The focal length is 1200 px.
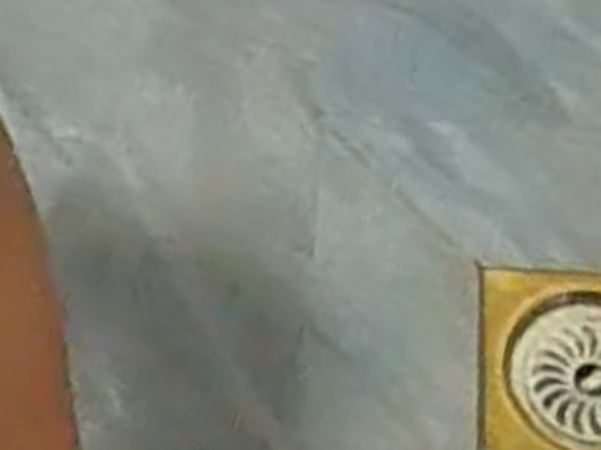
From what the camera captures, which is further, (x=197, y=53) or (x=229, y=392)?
(x=197, y=53)

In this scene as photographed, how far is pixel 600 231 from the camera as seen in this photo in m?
0.58

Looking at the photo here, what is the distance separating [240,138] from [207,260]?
0.228ft

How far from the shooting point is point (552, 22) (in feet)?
2.09

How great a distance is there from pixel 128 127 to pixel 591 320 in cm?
24.2

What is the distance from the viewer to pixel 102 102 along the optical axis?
1.976 ft

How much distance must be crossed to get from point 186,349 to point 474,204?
0.525 ft

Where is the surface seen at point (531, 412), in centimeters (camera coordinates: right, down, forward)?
(10.2, 8.4, 53.8)

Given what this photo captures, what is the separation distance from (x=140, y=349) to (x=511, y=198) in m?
0.20

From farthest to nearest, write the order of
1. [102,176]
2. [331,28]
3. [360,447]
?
[331,28]
[102,176]
[360,447]

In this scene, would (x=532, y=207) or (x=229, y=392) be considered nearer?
(x=229, y=392)

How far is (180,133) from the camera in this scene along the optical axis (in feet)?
1.97

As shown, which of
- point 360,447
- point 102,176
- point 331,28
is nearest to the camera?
point 360,447

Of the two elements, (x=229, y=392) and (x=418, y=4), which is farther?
(x=418, y=4)

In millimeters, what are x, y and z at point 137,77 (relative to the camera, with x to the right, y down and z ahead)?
(-84, -76, 614)

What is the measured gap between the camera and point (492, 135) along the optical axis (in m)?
0.61

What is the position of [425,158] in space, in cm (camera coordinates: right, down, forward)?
(6.2, -3.3, 59.9)

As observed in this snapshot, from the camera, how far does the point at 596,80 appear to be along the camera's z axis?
2.042 ft

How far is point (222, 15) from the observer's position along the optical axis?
64.4 cm

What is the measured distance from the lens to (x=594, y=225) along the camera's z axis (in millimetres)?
582

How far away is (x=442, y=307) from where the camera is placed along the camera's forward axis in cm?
56.2

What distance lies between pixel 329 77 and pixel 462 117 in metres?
0.07

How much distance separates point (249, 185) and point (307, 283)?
0.06 meters
